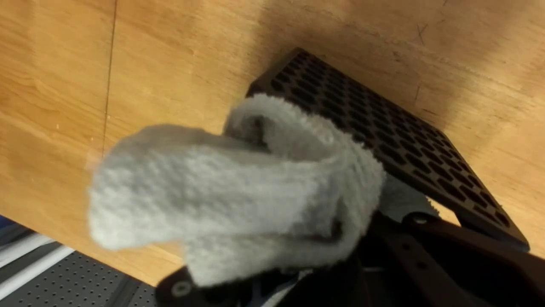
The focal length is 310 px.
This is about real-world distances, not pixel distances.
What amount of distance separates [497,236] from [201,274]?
0.12m

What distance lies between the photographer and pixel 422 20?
21.9 cm

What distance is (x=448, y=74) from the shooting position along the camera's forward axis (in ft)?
0.76

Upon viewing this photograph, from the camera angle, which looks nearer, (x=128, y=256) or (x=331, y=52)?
(x=331, y=52)

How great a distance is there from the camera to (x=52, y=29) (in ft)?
0.93

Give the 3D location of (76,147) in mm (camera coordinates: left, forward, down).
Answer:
(212, 336, -8)

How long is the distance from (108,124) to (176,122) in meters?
0.08

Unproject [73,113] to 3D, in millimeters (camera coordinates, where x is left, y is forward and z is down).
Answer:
(203, 317, -42)

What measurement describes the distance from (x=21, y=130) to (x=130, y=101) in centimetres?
14.9

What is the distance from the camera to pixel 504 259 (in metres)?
0.10

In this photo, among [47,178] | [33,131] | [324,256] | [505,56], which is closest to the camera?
[324,256]

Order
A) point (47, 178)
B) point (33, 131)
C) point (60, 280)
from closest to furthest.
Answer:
point (33, 131) < point (47, 178) < point (60, 280)

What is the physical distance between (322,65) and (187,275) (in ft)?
0.60

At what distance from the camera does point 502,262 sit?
96 mm

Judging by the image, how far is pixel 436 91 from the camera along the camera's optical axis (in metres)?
0.24

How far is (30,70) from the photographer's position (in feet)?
1.00

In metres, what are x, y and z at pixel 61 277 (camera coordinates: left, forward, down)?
(0.622, 0.916, 0.357)

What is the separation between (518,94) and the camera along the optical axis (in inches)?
8.90

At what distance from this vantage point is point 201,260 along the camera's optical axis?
78 mm

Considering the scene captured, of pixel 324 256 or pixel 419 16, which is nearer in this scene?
pixel 324 256

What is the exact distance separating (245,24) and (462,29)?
15.6 centimetres

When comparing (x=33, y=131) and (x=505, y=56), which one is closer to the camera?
(x=505, y=56)

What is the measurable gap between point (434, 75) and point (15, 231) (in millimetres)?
1242
